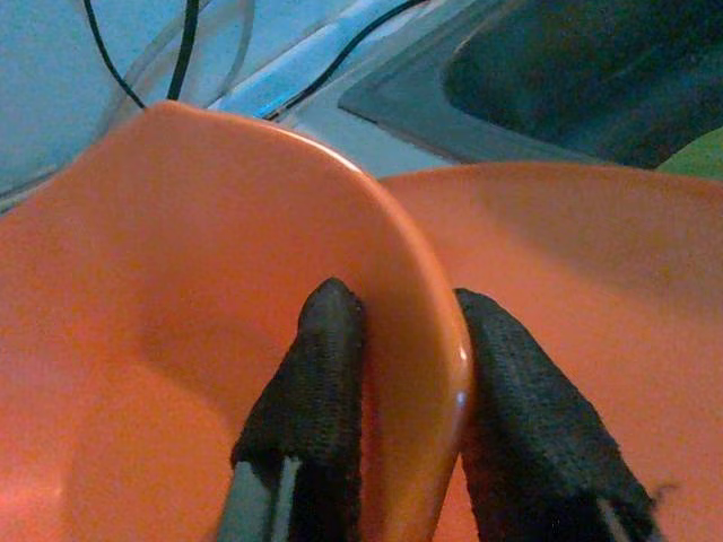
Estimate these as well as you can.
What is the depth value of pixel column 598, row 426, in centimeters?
Around 6.2 cm.

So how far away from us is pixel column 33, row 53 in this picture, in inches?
Around 11.8 in.

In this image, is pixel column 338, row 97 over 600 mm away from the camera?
No.

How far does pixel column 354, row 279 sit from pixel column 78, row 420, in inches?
Around 5.0 in.

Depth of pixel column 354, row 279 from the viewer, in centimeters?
Around 10.0 cm.

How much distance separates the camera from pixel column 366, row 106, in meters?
Around 0.328 m.

